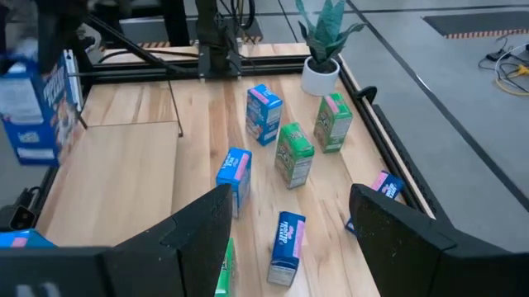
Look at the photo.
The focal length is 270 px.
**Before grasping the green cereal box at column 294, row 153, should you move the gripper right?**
yes

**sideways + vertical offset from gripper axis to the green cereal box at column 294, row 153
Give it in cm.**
right: 4 cm; down: 12 cm

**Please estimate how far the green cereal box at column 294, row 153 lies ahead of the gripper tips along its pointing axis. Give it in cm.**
36 cm

